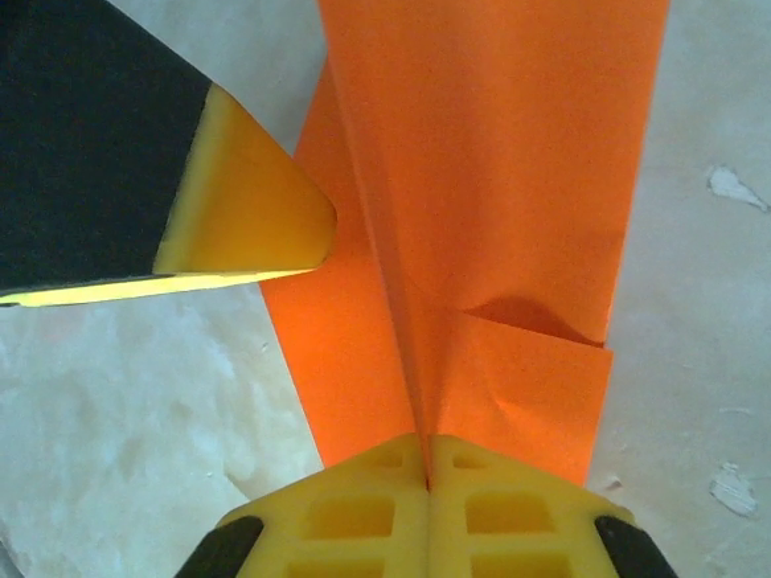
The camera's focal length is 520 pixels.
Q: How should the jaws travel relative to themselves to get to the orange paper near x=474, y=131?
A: Right 1.1 cm; up 4.8 cm; forward 5.3 cm
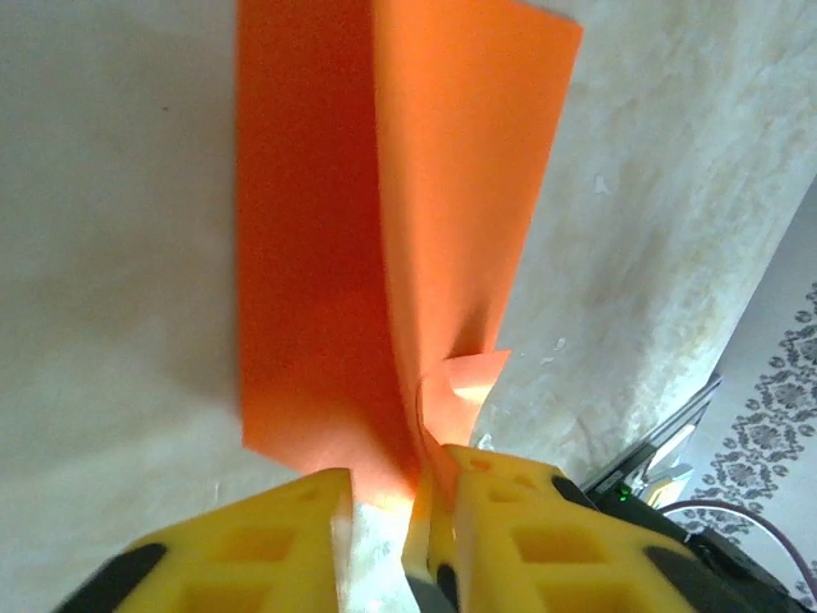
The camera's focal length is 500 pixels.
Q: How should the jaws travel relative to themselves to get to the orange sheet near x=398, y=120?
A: Left 0.1 cm; up 6.1 cm; forward 4.5 cm
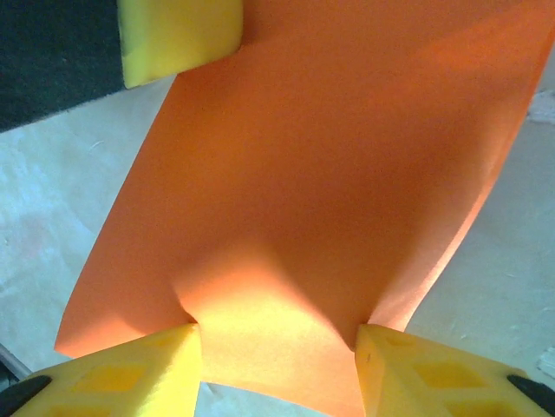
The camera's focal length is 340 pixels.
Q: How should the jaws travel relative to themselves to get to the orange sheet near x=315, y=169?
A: Right 1.0 cm; up 4.2 cm; forward 2.0 cm
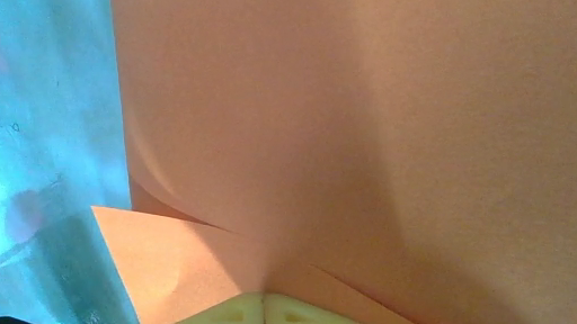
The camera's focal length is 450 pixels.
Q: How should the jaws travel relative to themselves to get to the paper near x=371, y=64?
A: Right 1.5 cm; up 5.6 cm; back 0.7 cm
